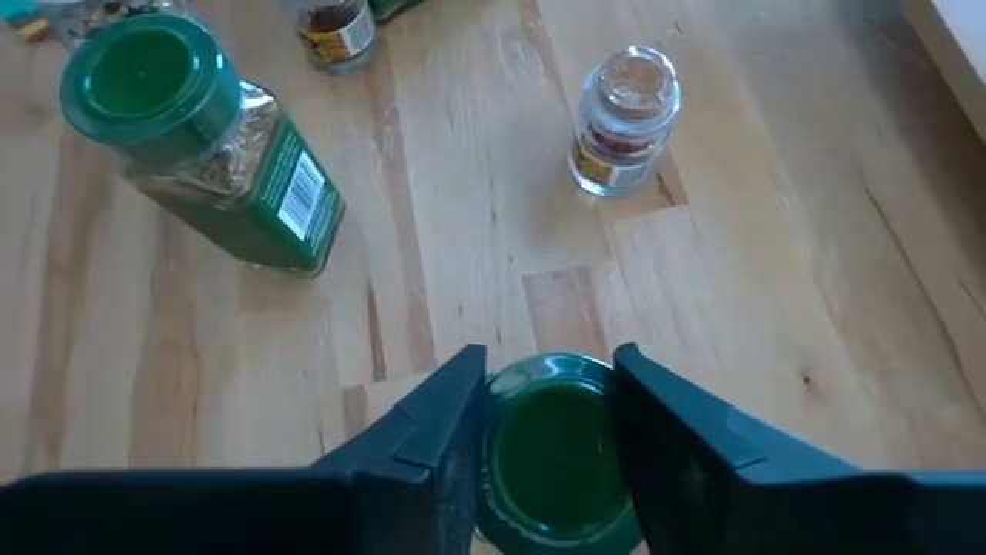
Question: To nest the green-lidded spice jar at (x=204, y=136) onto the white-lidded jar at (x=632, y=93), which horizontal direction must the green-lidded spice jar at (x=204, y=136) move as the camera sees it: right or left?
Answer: right

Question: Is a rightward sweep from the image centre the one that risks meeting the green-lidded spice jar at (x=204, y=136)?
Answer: no

